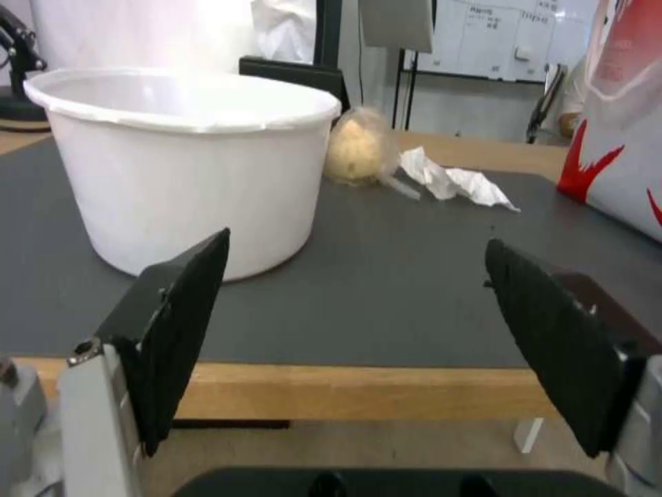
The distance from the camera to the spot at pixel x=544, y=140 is 2230 millimetres.
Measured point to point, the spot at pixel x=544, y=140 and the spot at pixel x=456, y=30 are 1089 millimetres apart.
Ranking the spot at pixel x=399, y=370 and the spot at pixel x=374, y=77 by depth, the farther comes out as the spot at pixel x=374, y=77.
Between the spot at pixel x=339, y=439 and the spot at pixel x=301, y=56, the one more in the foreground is the spot at pixel x=301, y=56.
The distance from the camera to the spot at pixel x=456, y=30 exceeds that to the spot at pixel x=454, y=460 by 1671 millimetres.
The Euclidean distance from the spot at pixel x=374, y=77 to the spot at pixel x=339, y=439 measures 2558 millimetres.
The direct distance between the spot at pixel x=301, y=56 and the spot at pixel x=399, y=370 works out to 628 millimetres.
